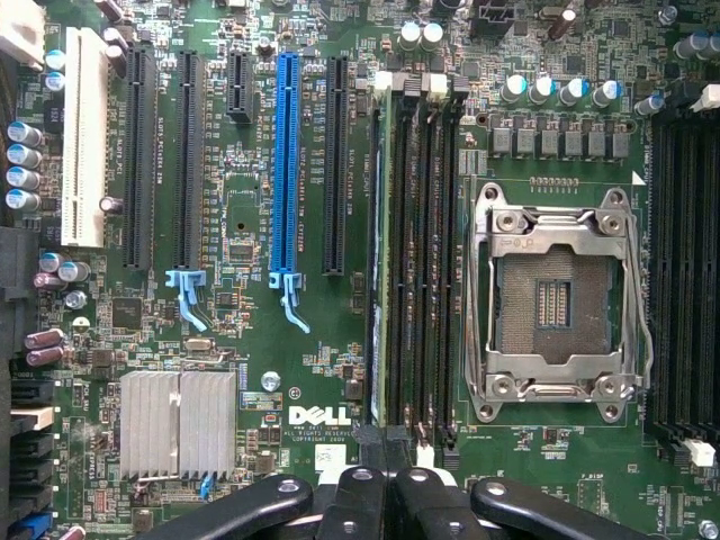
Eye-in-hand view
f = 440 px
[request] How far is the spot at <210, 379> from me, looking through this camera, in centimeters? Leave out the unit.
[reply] 18.3
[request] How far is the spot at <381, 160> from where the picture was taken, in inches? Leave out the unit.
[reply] 6.9
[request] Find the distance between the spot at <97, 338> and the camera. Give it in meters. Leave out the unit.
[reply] 0.186
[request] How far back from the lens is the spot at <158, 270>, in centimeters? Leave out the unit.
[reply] 18.7
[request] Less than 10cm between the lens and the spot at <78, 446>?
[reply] no
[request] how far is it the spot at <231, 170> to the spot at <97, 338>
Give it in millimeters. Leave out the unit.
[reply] 91
